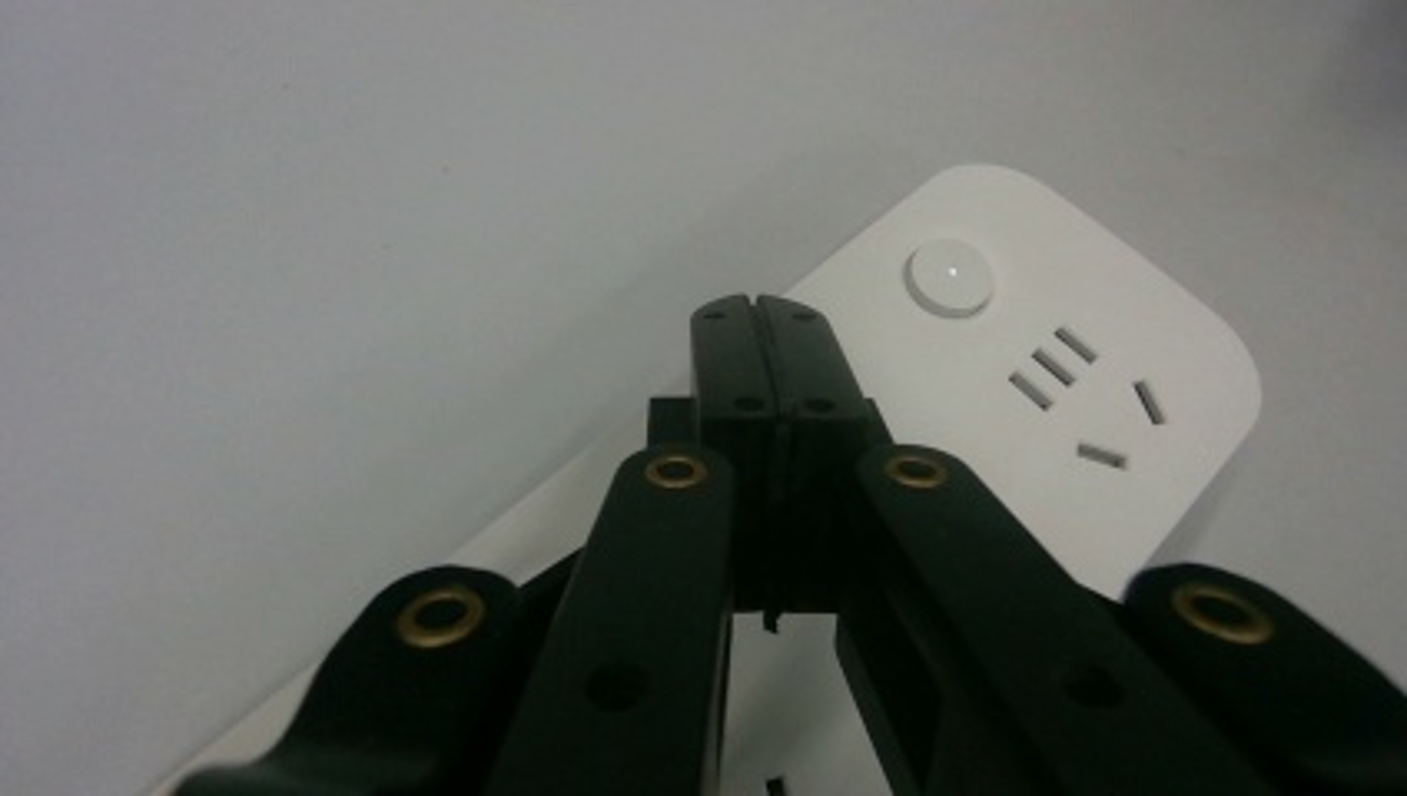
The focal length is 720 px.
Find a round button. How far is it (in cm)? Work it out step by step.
Position in the image: (944, 273)
Opposite edges: (907, 278), (990, 278)
Apparent span = 990 - 907 = 83 px
Physical span ≈ 1.5 cm
Distance from the camera = focal length × physical span / apparent span = 720 × 1.5 / 83 = 13.0 cm
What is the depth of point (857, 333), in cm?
11.9
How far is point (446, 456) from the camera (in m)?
0.14
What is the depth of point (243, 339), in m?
0.15
